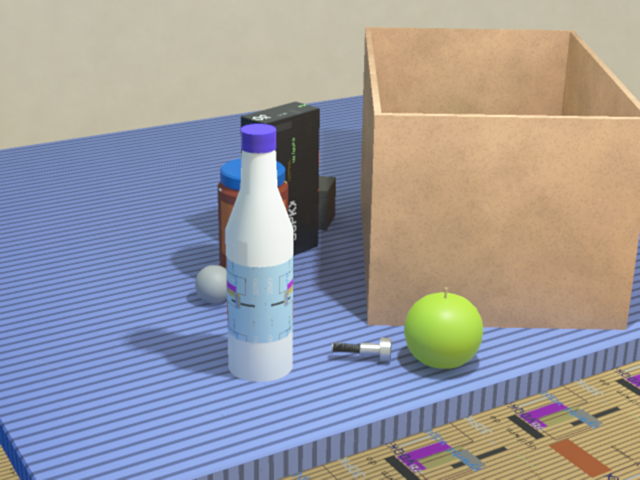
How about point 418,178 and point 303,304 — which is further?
point 303,304

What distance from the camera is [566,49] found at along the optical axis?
1.377 metres

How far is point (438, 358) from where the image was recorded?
1005mm

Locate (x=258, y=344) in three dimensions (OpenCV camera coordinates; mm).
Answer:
(-55, 94, 993)

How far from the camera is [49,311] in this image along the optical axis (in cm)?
113.2

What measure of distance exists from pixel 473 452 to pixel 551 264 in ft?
3.505

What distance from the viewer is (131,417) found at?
0.950 metres

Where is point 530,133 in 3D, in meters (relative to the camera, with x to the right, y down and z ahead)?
(0.197, -0.099, 1.031)

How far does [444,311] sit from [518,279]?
0.124 m

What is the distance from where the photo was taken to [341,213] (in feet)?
4.567

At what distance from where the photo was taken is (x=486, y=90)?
4.591ft

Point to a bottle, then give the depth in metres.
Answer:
[259, 266], 0.962 metres

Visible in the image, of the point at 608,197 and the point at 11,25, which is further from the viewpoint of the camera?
the point at 11,25

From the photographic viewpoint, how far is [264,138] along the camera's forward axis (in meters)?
0.933

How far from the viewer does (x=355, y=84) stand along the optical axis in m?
3.597

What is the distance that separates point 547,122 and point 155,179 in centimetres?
64.1

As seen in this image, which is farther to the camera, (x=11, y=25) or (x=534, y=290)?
(x=11, y=25)

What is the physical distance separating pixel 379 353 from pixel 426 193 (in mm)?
159
